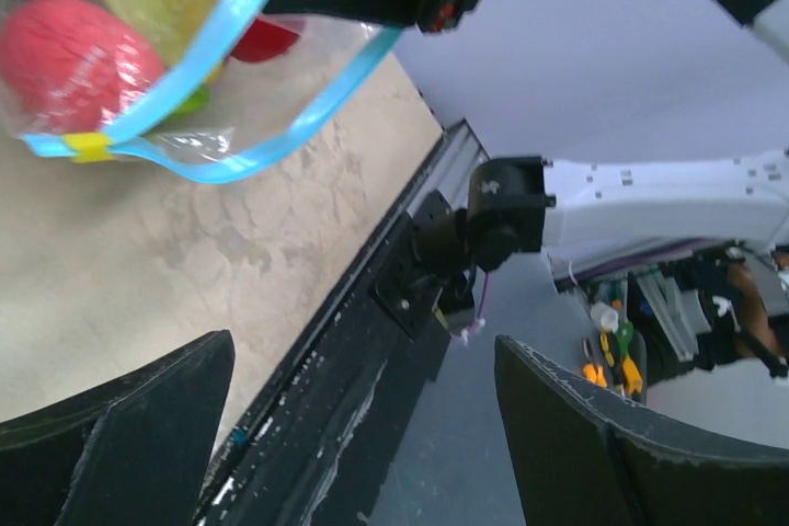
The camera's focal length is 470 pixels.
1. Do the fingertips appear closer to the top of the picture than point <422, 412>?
yep
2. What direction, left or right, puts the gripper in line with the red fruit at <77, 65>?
left
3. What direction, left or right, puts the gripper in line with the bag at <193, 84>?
left
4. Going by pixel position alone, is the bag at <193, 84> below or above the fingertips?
above
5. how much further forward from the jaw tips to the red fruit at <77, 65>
11.8cm
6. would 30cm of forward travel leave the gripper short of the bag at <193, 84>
nope
